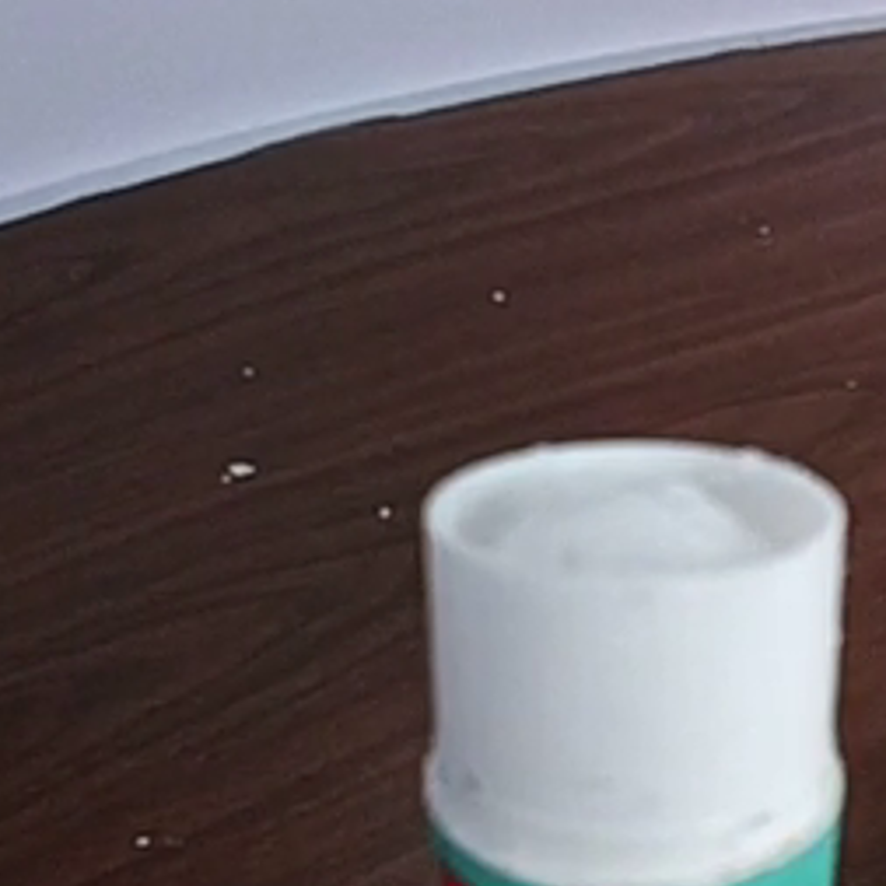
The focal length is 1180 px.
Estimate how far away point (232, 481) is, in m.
0.405
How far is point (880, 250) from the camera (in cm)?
56.6
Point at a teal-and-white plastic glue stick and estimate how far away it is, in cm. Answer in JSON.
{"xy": [639, 593], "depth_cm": 5.3}
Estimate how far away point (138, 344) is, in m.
0.435
